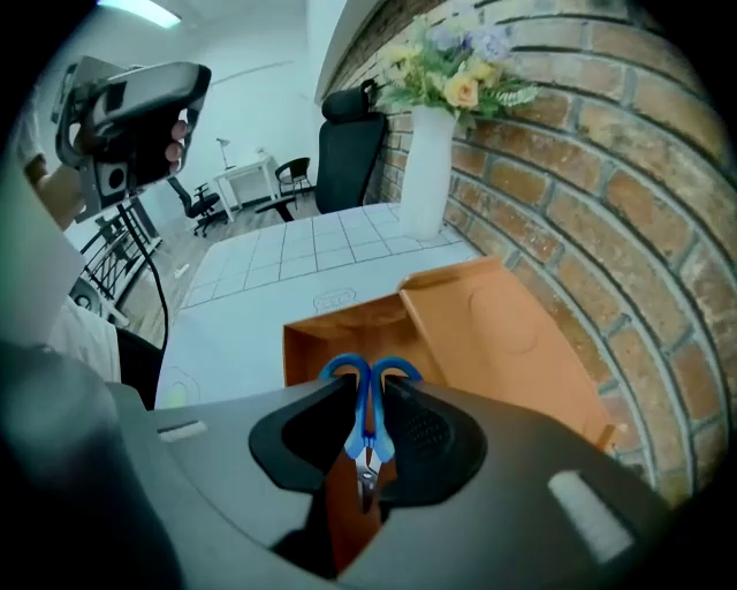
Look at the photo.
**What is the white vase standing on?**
The white vase is standing on the white table, next to the brick wall.

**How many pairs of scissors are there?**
One pair

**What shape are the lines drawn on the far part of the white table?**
The lines form a grid of four-sided boxes.

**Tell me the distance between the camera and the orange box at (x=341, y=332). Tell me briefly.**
Roughly 197 millimetres from the viewpoint.

